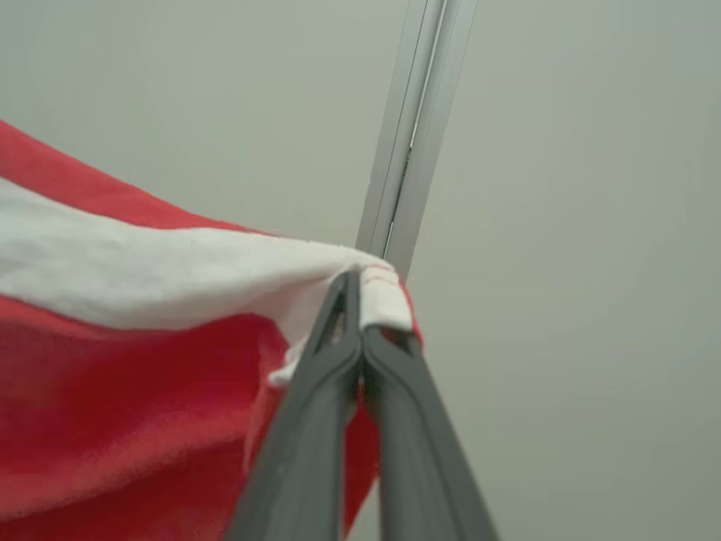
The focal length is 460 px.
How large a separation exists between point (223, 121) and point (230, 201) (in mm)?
103

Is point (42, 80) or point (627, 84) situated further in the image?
point (42, 80)

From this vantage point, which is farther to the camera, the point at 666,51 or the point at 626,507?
the point at 626,507

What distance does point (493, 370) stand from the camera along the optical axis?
1.826ft

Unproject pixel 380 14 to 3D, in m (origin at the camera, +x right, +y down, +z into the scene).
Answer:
(0.023, -0.304, 0.529)

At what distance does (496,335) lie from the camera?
21.64 inches

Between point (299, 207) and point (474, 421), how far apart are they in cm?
35.0

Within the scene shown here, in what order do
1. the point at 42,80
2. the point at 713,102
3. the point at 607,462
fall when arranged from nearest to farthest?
the point at 713,102, the point at 607,462, the point at 42,80

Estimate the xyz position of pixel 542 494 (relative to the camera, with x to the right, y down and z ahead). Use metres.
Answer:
(0.228, 0.280, 0.566)

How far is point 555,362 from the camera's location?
1.769 feet

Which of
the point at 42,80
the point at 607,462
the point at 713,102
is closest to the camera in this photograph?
the point at 713,102

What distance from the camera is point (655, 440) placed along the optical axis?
0.528m

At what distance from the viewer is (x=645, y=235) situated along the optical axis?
0.498 m

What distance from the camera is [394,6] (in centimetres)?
52.4

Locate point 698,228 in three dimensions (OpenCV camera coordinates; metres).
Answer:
(0.370, -0.046, 0.485)

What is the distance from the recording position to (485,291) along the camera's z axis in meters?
0.545

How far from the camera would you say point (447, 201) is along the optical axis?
0.539 meters

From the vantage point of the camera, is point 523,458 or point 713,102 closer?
point 713,102

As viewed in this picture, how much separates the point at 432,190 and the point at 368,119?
0.380 ft

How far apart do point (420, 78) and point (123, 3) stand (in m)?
0.414

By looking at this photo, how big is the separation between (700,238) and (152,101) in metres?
0.690

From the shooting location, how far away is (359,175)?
0.561 meters

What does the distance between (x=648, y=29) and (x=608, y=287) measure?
28.2 cm
